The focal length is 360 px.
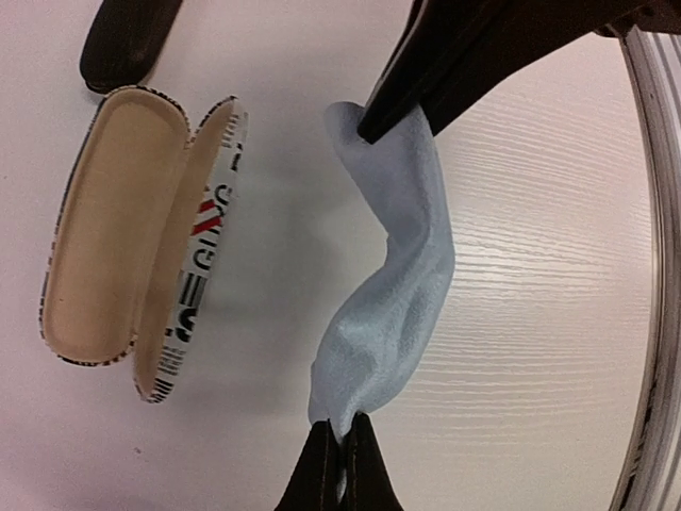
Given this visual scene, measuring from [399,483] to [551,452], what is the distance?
9.9cm

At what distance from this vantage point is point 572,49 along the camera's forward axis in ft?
0.68

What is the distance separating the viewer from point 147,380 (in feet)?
0.49

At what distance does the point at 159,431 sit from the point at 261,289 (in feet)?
0.37

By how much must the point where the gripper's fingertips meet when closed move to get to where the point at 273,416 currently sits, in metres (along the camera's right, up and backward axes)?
(-0.031, -0.040, -0.092)

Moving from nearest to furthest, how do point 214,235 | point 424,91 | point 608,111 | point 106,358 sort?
point 424,91, point 214,235, point 106,358, point 608,111

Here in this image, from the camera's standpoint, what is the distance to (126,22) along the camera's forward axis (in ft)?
0.63

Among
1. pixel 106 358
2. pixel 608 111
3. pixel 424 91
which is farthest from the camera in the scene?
pixel 608 111

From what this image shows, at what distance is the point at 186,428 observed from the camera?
18.6 cm

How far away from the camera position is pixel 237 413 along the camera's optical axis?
0.19 meters

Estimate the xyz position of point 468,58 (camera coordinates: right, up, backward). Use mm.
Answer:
(30, 42, -68)

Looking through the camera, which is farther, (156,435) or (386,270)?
(156,435)

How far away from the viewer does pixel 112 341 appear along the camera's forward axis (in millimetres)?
179

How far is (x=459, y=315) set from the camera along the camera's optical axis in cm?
18.8

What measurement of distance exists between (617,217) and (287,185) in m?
0.22

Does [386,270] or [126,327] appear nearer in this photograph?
[386,270]

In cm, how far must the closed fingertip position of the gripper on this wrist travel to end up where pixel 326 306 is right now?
10.2

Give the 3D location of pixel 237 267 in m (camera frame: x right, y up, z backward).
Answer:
(-0.051, -0.010, -0.197)

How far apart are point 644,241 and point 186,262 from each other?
11.10 inches

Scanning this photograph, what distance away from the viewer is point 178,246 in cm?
15.4

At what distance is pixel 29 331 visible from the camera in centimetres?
19.9

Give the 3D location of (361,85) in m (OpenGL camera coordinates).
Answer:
(0.019, 0.101, -0.208)

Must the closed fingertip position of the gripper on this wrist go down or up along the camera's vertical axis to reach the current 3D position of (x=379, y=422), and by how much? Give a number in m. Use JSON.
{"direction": "down", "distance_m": 0.042}

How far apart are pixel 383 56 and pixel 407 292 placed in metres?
0.18

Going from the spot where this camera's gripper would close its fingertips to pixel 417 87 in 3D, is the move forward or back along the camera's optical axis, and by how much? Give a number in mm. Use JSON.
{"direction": "back", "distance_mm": 17}

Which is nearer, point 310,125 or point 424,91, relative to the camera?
point 424,91

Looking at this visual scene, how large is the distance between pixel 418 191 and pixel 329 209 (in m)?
0.12
